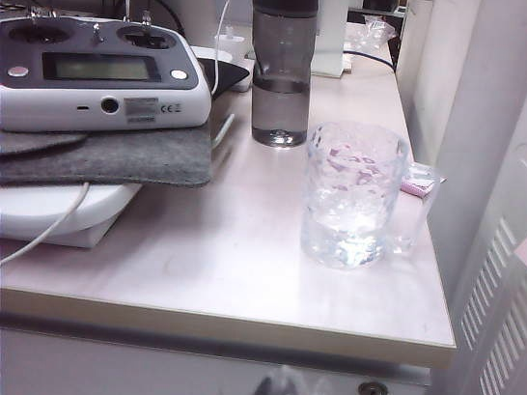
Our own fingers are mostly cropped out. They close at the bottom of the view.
1. What's the hand-relative offset to the grey remote controller at (97, 74)?
171 millimeters to the left / 7 millimeters up / 299 millimeters forward
2. The mug at (351, 195), relative to the gripper: left side or right side?
right
3. would 800 millimeters of forward travel leave the gripper short of the dark grey bottle at (284, 65)
(Y/N)
N
4. Report the distance the mug at (351, 195) lies ahead of the fingertips along the gripper's heading.
about 219 millimeters
5. Is the arm lined up on the dark grey bottle at (284, 65), give or take 20 millimeters? (Y/N)
N
